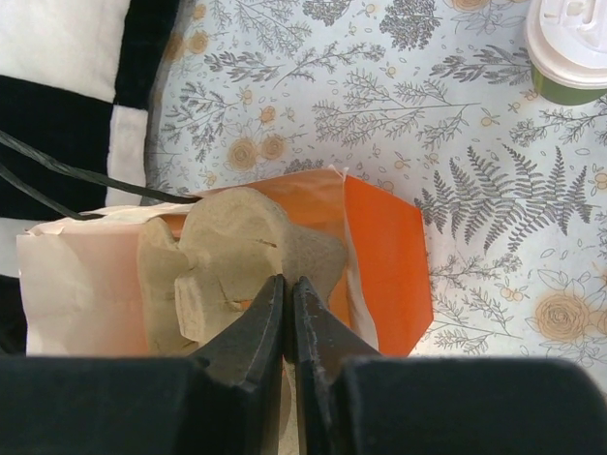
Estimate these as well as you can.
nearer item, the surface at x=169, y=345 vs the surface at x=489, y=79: surface at x=169, y=345
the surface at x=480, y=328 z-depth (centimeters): 39.8
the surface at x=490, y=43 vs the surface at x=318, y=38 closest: surface at x=490, y=43
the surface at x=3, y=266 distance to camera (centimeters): 42.9
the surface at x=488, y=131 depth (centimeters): 39.7
